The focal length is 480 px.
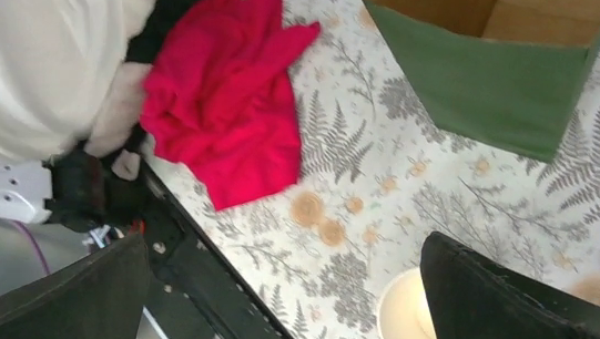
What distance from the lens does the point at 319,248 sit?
0.531 metres

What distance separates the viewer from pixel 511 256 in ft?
1.467

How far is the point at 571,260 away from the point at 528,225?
46mm

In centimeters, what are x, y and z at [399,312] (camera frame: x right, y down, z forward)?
(8.2, 11.9, 39.6)

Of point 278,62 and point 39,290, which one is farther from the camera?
point 278,62

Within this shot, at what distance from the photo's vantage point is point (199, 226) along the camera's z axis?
2.026 ft

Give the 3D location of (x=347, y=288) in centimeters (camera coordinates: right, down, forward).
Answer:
(5.0, 12.7, 50.9)

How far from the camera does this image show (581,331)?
0.239ft

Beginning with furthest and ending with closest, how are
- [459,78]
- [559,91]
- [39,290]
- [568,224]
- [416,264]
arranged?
[416,264], [568,224], [459,78], [559,91], [39,290]

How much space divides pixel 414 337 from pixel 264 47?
14.59 inches

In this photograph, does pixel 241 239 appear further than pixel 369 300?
Yes

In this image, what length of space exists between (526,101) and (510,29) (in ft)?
0.718

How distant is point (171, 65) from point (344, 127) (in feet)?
0.712

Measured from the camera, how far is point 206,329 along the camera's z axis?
0.572 m

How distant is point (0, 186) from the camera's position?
1.572 feet

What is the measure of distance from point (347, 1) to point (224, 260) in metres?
0.347

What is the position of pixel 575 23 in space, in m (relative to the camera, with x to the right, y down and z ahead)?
(0.257, -0.136, 0.456)

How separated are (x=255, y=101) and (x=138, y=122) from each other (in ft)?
0.613

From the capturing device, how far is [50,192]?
1.679ft

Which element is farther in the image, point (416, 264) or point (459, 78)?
point (416, 264)

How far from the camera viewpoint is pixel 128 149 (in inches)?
26.28

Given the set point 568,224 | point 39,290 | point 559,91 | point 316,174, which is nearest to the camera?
point 39,290

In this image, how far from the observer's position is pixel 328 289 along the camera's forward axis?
0.518 metres
